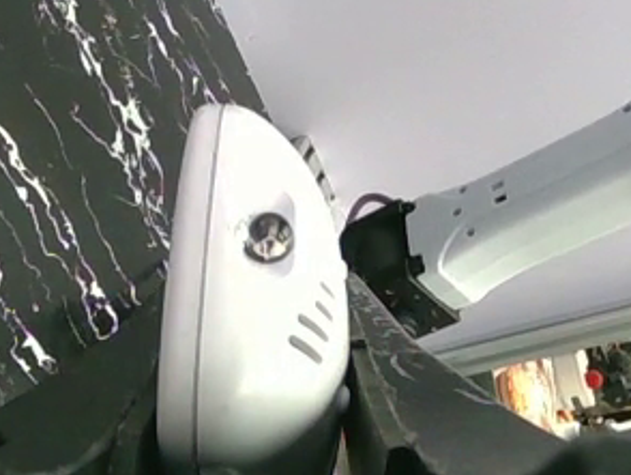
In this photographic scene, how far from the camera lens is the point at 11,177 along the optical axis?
0.41 metres

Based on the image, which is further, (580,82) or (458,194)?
(580,82)

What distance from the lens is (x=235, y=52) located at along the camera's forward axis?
0.76 metres

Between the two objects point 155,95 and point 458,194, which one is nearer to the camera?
point 458,194

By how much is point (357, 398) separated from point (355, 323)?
20 mm

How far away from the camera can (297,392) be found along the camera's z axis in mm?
85

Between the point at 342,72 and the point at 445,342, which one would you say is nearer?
the point at 342,72

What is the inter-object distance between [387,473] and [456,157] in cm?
80.2

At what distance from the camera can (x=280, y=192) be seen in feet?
0.30

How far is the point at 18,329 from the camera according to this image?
0.39m

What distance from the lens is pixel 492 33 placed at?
0.79 m

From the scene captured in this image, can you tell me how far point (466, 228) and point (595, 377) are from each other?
2.336 feet

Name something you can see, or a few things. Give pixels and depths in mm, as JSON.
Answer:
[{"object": "remote", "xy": [235, 265], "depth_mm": 86}]

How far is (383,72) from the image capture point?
0.83 m

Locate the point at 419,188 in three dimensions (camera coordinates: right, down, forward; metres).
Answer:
(0.108, -0.053, 0.882)

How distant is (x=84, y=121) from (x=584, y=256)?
1.910 ft

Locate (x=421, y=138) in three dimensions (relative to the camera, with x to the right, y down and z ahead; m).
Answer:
(0.108, -0.101, 0.854)

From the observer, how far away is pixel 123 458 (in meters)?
0.07
